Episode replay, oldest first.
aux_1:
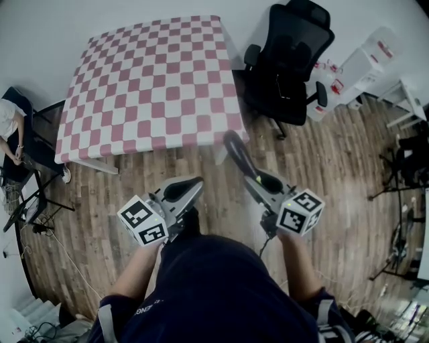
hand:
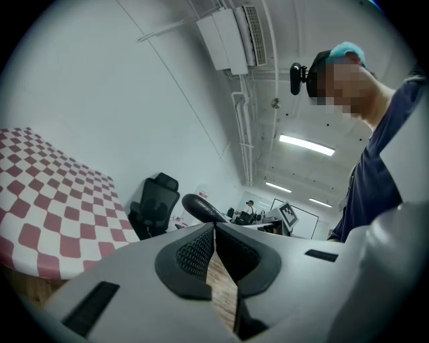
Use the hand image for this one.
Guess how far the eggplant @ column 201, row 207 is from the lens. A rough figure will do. 0.2 m
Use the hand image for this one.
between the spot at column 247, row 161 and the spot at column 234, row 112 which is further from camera the spot at column 247, row 161
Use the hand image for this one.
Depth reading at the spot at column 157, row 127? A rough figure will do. 1.1 m
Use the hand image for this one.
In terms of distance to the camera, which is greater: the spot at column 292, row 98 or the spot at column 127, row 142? the spot at column 292, row 98
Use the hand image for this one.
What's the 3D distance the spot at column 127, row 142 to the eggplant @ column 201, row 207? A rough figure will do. 1.3 m
